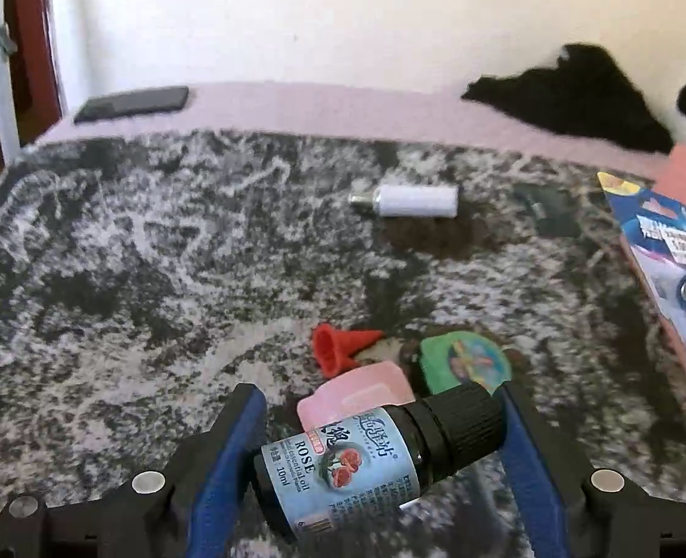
- the small rose oil bottle seen at <365, 459> observed depth: 9.1 cm
- the surface at <281, 332> camera distance: 29.7 cm
- the mottled blanket seen at <137, 271> → the small rose oil bottle seen at <365, 459> length: 30.2 cm
- the surface at <307, 314> observed depth: 30.9 cm
- depth reading for the mottled blanket seen at <137, 271>: 32.8 cm
- viewer distance to the surface at <550, 393>: 26.7 cm
- depth order the surface at <643, 383> vs the surface at <640, 474> - farther: the surface at <643, 383>
- distance from camera to the surface at <583, 401>: 26.4 cm
